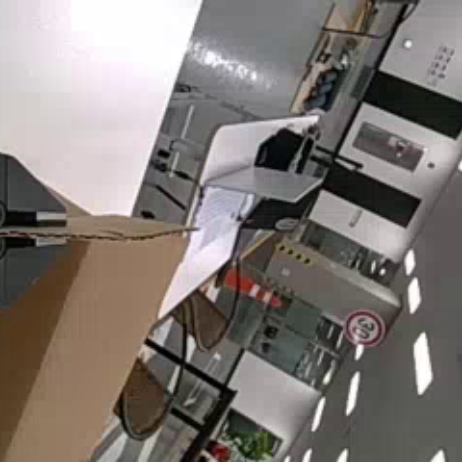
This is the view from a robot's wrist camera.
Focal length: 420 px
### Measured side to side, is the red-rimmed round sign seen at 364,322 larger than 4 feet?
no

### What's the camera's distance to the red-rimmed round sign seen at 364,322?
16.6 feet

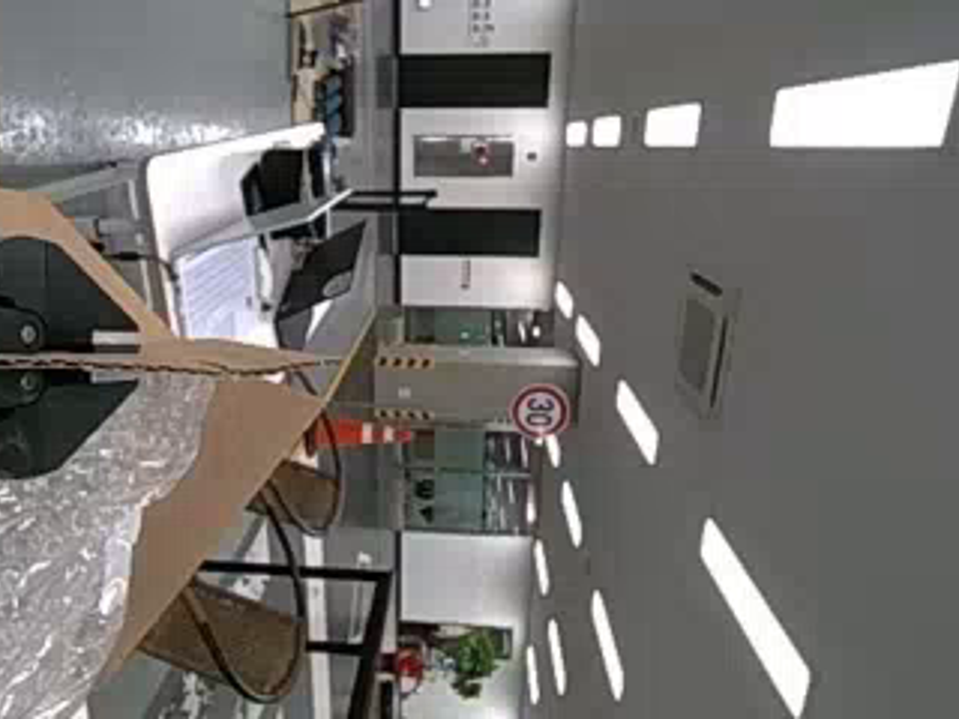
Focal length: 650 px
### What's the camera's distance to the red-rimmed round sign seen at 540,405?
17.3 feet

